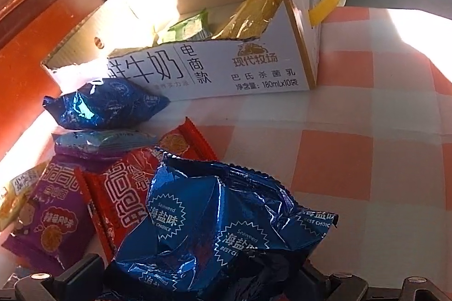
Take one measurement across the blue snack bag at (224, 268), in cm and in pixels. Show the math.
Real span ≈ 5.7 cm
Opposite edges: (143, 220), (273, 297)
Span in pixels = √((273 - 143)² + (297 - 220)²) = 151 px
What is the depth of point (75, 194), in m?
0.265
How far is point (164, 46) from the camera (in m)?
0.274
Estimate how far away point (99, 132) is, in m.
0.292
